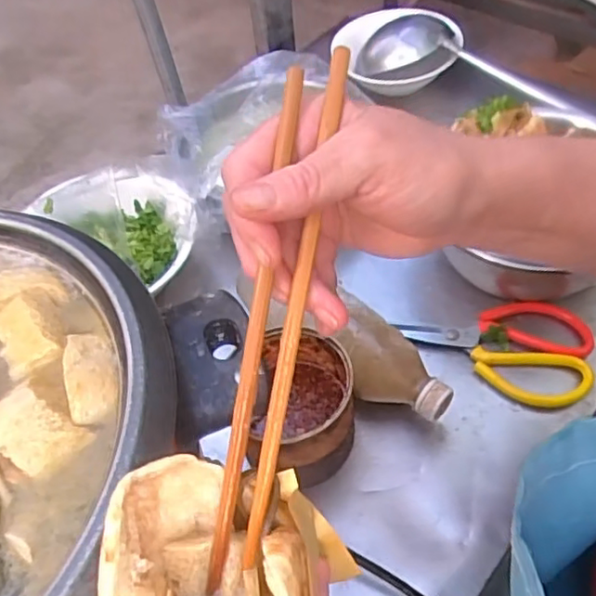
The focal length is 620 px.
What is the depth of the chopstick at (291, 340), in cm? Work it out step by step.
Opposite edges: (342, 46), (251, 570)
Physical span ~ 21.2 cm
Apparent span = sqrt((342 - 251)**2 + (570 - 46)**2) = 532 px
Distance = focal length * physical span / apparent span = 620 * 21.2 / 532 = 24.7 cm
